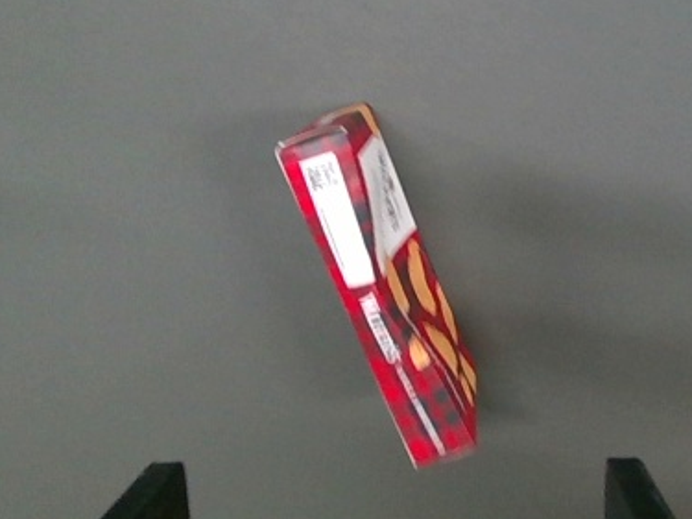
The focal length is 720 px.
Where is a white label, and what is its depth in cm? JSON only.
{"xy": [322, 170], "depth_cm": 38.2}
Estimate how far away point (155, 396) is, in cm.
54.6
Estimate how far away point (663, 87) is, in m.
0.458
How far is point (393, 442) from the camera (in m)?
0.551
